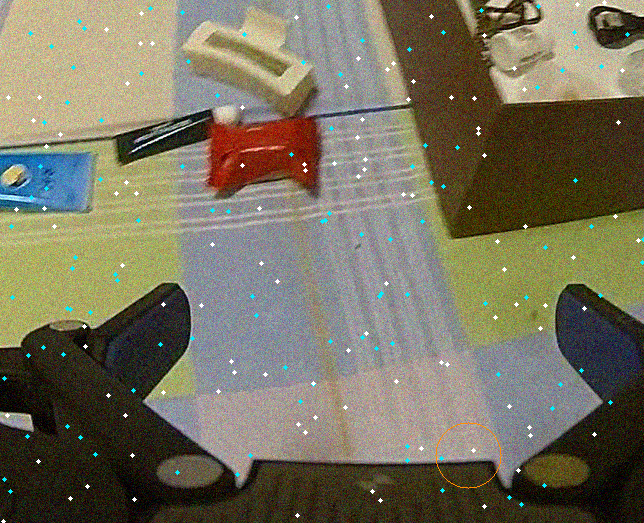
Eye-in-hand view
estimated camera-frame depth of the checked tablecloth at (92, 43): 0.42 meters
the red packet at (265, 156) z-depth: 0.36 meters
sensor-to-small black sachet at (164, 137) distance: 0.38 meters
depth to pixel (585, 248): 0.36 meters
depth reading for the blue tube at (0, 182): 0.35 meters
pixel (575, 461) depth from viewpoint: 0.07 meters
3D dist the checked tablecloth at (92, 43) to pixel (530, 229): 0.33 meters
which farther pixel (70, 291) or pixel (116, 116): Pixel (116, 116)
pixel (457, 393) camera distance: 0.32 meters
